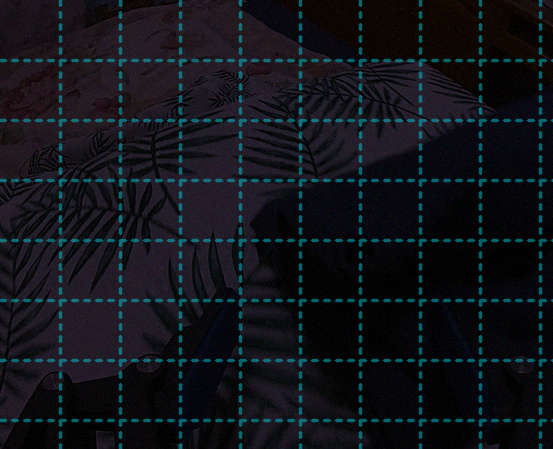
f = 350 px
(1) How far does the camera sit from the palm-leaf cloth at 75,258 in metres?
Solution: about 0.174 m
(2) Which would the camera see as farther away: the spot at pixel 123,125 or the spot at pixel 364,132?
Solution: the spot at pixel 123,125
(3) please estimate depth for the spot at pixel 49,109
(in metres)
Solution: about 0.692 m
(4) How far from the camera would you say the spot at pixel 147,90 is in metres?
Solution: about 0.727 m
